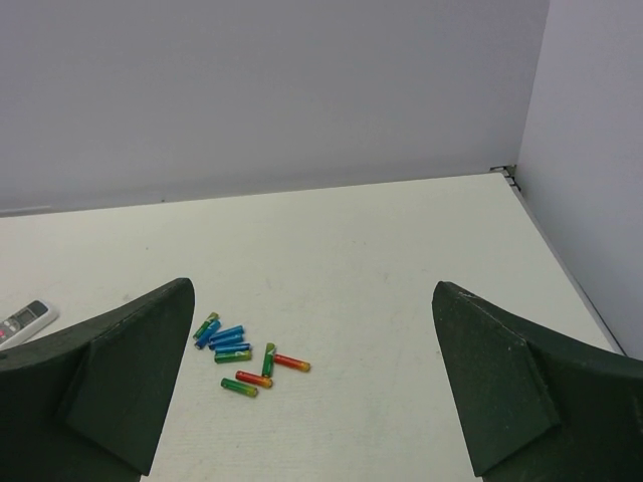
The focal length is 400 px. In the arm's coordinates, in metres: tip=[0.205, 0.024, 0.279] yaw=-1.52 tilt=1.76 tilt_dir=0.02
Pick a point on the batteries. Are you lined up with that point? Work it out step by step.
Batteries: pixel (246, 356)
Where the gripper would land if it went straight down: below the picture
Offset right in the picture: about -0.125 m
Offset up in the picture: about 0.173 m
Picture right, in the arm's axes = (cos(yaw), sin(yaw)) = (cos(-1.52), sin(-1.52)) = (0.051, -0.999)
Picture up, in the arm's axes = (-sin(yaw), cos(yaw)) = (0.999, 0.051)
Move = offset right * picture right + offset up * picture up = -0.125 * (0.051, -0.999) + 0.173 * (0.999, 0.051) = (0.166, 0.134) m
Target = tip + move = (0.205, 0.024) + (0.166, 0.134) = (0.371, 0.158) m
Length of the move = sqrt(0.166^2 + 0.134^2) = 0.213 m
Lined up (within 0.02 m)? 0.213 >= 0.02, so no
